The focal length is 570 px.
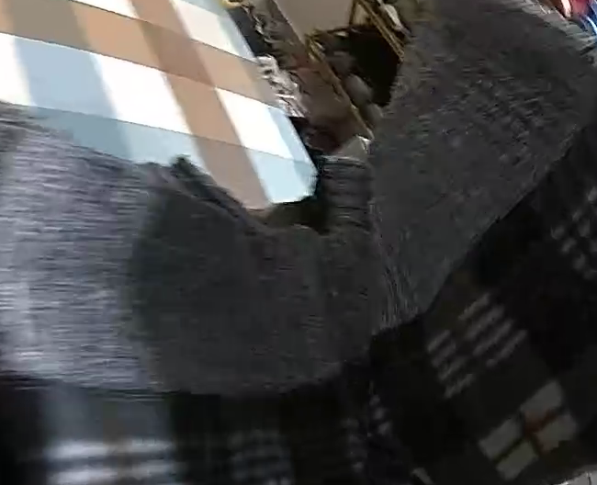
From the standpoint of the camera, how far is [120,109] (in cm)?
38.2

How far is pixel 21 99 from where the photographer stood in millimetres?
311

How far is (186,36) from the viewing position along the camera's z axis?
520 millimetres

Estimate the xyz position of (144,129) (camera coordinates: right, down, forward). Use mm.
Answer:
(-107, -85, 392)

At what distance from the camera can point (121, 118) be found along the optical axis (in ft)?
1.24

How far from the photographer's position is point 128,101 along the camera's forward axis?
1.295 feet

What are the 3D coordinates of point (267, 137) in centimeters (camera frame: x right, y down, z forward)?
(-2.7, -10.1, 53.5)

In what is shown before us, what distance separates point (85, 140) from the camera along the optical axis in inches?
13.29

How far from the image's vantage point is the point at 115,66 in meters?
0.41

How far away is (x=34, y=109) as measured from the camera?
12.42 inches

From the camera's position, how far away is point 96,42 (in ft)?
1.32
